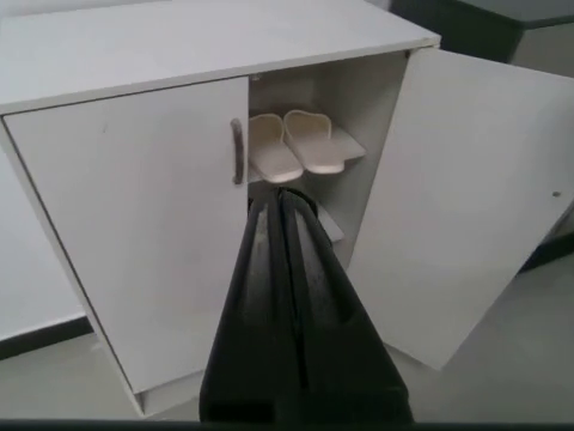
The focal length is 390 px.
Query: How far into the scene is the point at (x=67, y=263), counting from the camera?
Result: 19.7 inches
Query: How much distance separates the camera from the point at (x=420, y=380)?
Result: 43.9 inches
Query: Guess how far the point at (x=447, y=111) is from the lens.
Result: 23.5 inches
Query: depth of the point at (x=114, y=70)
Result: 16.1 inches
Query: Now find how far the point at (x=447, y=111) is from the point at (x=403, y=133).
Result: 2.9 inches
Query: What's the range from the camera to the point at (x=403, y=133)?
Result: 25.5 inches
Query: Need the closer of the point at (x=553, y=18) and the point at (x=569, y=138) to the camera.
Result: The point at (x=569, y=138)
